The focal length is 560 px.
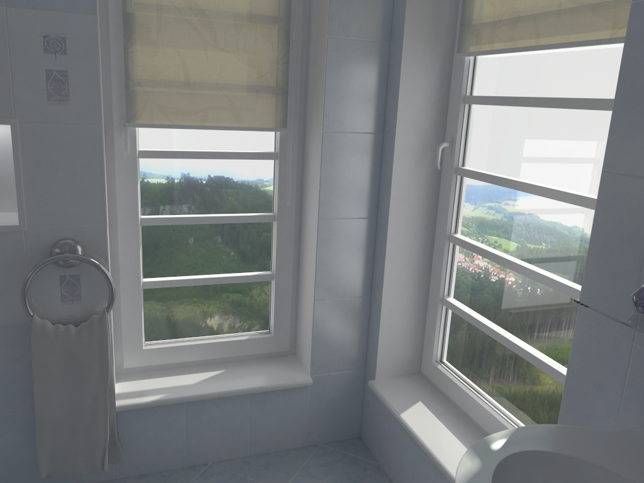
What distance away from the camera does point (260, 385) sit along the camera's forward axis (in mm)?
2219

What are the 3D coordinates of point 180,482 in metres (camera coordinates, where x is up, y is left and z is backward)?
(-0.92, 0.54, -2.14)

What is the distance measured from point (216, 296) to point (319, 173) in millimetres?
675

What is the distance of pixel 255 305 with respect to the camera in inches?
93.5

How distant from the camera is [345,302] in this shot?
2.29m

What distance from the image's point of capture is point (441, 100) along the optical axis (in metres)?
2.10

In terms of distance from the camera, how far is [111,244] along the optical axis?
6.94ft

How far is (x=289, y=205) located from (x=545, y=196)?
3.38ft

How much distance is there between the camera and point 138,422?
2.11 m

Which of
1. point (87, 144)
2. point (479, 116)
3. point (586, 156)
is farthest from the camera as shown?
point (479, 116)

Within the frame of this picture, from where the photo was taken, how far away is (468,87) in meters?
1.98

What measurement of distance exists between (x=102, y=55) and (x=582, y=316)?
67.8 inches

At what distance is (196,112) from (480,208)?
1.09m

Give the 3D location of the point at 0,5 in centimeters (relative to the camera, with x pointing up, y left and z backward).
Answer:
(69, 94, -164)

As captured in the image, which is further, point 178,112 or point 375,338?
point 375,338

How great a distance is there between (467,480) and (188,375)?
1.56 m

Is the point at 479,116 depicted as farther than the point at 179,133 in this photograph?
No

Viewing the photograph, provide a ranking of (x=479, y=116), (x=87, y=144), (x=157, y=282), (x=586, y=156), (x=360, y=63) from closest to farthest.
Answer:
(x=586, y=156)
(x=87, y=144)
(x=479, y=116)
(x=360, y=63)
(x=157, y=282)

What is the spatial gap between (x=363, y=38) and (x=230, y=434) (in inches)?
63.9

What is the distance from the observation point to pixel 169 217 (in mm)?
2155

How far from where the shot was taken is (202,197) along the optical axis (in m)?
2.18

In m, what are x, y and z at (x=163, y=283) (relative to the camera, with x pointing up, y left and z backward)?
(-0.17, 0.63, -2.21)

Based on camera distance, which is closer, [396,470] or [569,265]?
[569,265]
